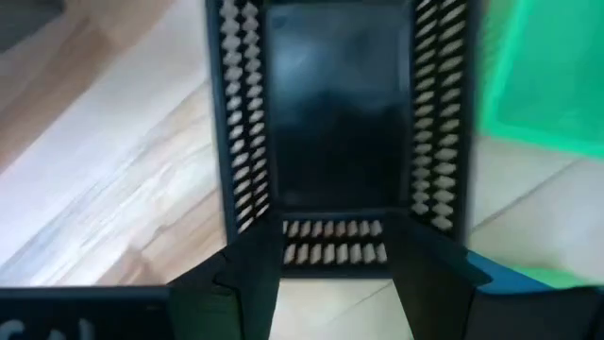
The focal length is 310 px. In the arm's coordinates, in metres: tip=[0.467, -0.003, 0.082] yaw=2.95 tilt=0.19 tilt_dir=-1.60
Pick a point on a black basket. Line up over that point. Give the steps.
Black basket: pixel (340, 142)
Spot straight below the gripper: (325, 182)
Error right in the picture ≈ 0.008 m
Error up in the picture ≈ 0.025 m
Picture right, in the arm's axes = (cos(yaw), sin(yaw)) = (cos(2.95), sin(2.95)) = (-0.982, 0.190)
Picture up, in the arm's axes = (-sin(yaw), cos(yaw)) = (-0.190, -0.982)
Move = error right × picture right + error up × picture up = 0.008 × (-0.982, 0.190) + 0.025 × (-0.190, -0.982) = (-0.013, -0.023) m
New position = tip + move = (0.467, -0.003) + (-0.013, -0.023) = (0.454, -0.026) m
Distance to move = √((-0.013)² + (-0.023)²) = 0.026 m
Lined up before moving (within 0.02 m)? 0.026 ≥ 0.02, so no
